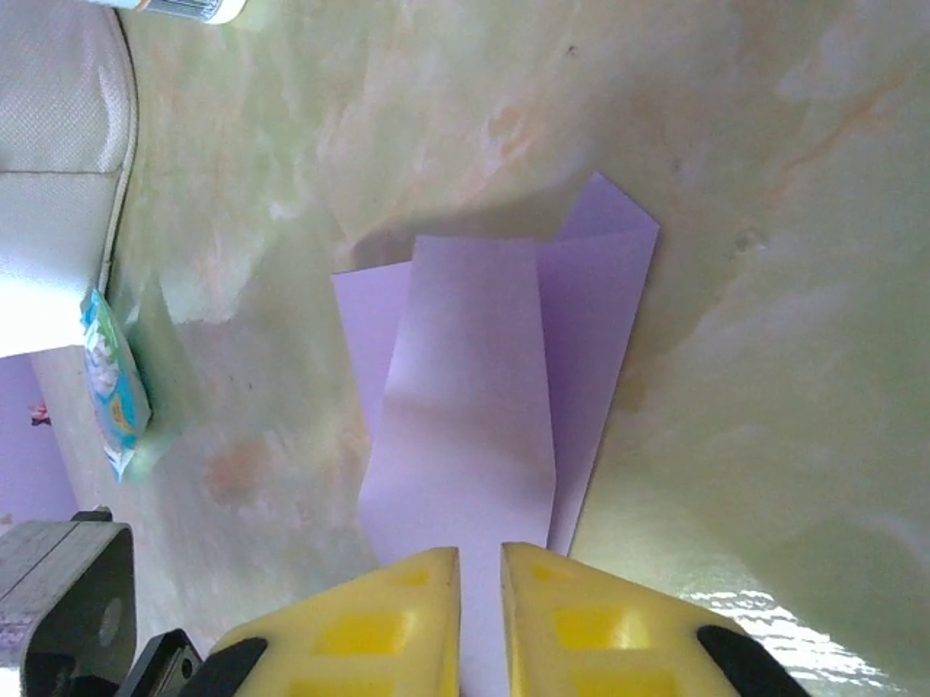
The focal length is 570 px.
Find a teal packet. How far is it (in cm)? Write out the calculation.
Location: (118, 392)
Endpoints: (90, 293), (134, 453)
Size in pixels = √((134 - 90)² + (453 - 293)²) = 166 px
Physical size ≈ 9.2 cm
Depth = focal length · physical size / size in pixels = 570 · 9.2 / 166 = 31.6 cm
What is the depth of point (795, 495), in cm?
8.1
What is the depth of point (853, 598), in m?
0.078
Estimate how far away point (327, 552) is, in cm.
19.4
